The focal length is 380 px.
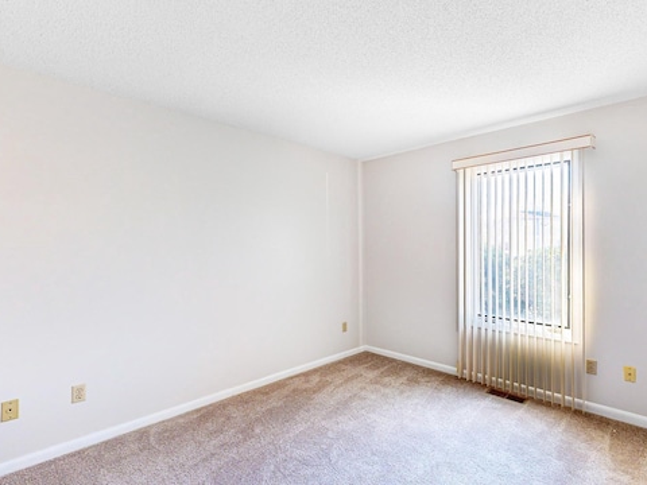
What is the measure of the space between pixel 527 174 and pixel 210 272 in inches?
104

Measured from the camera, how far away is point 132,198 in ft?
8.54

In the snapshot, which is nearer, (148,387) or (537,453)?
(537,453)

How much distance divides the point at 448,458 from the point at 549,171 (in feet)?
7.14

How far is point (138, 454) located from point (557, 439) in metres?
2.60

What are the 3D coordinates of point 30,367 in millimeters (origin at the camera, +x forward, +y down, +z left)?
(2190, 722, 1697)

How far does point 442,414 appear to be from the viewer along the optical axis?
9.05ft

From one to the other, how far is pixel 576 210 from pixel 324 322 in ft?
8.07

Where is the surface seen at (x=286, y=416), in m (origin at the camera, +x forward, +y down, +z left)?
(2.75, 1.27, 0.27)

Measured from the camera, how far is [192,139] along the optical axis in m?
2.92

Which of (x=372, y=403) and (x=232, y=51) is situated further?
(x=372, y=403)

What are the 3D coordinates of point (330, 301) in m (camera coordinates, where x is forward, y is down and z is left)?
(4.04, 0.63, -0.08)

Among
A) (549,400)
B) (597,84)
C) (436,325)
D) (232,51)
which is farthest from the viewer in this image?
(436,325)

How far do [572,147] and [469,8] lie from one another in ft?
5.34

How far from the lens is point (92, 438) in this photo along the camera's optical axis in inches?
94.0

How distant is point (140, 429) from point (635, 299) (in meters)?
3.48

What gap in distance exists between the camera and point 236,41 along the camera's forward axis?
1893mm

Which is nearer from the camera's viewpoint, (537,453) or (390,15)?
(390,15)

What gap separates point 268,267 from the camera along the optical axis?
346 centimetres

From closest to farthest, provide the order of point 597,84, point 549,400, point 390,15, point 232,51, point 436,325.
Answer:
1. point 390,15
2. point 232,51
3. point 597,84
4. point 549,400
5. point 436,325

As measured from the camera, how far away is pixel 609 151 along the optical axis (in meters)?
2.65

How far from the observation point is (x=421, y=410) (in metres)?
2.83

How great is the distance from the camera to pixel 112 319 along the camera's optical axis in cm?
250
